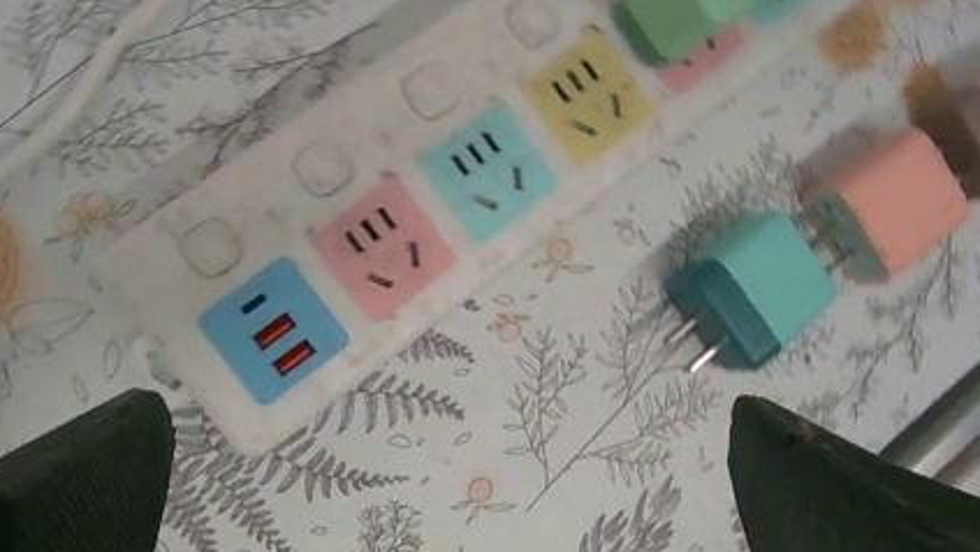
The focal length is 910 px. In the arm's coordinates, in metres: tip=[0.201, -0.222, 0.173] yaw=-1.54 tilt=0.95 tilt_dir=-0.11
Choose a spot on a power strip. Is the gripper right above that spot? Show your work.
Power strip: pixel (279, 281)
Spot straight below the gripper: (364, 386)
Gap right in the picture ≈ -0.026 m
Gap up in the picture ≈ 0.032 m
Picture right, in the arm's axes = (cos(yaw), sin(yaw)) = (cos(-1.54), sin(-1.54)) = (0.031, -1.000)
Picture up, in the arm's axes = (-sin(yaw), cos(yaw)) = (1.000, 0.031)
Move = gap right * picture right + gap up * picture up = -0.026 * (0.031, -1.000) + 0.032 * (1.000, 0.031) = (0.031, 0.027) m
Target = tip + move = (0.201, -0.222) + (0.031, 0.027) = (0.232, -0.195) m
Distance to move = sqrt(0.031^2 + 0.027^2) = 0.041 m
Lined up (within 0.02 m)? 0.041 >= 0.02, so no
